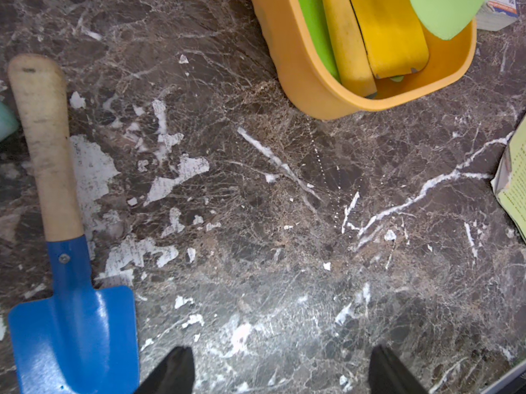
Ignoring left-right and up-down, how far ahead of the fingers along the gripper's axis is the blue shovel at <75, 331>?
52mm

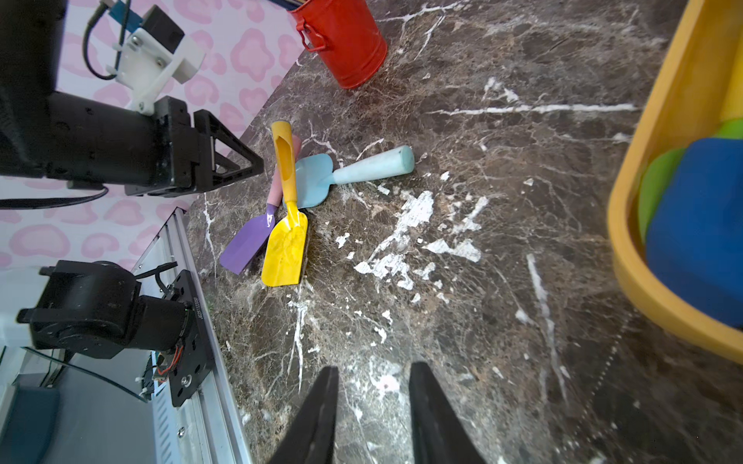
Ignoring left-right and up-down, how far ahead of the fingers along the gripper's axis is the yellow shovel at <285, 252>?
216mm

